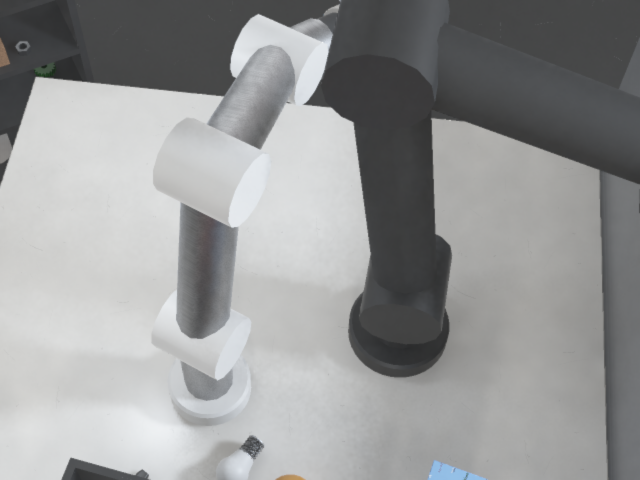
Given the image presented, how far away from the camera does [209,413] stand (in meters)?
1.404

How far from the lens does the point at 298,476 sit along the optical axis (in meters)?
1.350

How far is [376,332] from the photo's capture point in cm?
139.3

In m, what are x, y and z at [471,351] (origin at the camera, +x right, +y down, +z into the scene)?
(0.211, 0.156, 1.498)

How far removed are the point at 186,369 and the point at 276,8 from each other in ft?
4.889

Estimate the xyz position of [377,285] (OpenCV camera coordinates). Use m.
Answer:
(0.072, 0.057, 1.348)

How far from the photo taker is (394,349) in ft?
4.784

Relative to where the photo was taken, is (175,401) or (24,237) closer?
(175,401)

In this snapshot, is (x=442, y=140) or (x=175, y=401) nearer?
(x=175, y=401)

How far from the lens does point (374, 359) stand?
1.451 metres

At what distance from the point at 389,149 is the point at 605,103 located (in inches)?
8.45

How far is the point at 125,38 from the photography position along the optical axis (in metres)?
2.585

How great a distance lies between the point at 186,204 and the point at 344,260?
0.499 metres

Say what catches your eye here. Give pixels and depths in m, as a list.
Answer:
- bulb [240, 460]: 1.370 m

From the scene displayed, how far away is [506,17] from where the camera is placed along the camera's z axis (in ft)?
8.690

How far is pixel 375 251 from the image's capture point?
1.275m

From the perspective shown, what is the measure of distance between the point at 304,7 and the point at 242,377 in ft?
4.714
